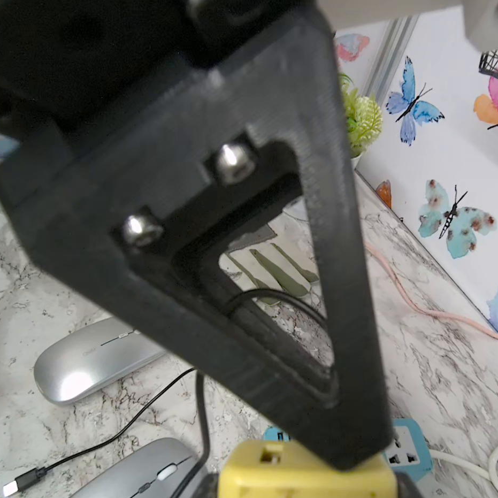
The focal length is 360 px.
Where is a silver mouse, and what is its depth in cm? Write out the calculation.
Location: (103, 351)
Edge pixels: (80, 328), (109, 383)
Size in the image = √((109 − 80)² + (383 − 328)²) = 62 px
Physical size ≈ 5.5 cm
Distance from the camera = focal length × physical size / size in the image = 360 × 5.5 / 62 = 31.9 cm
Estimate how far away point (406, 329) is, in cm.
48.4
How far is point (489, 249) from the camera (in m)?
0.571
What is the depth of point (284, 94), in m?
0.054
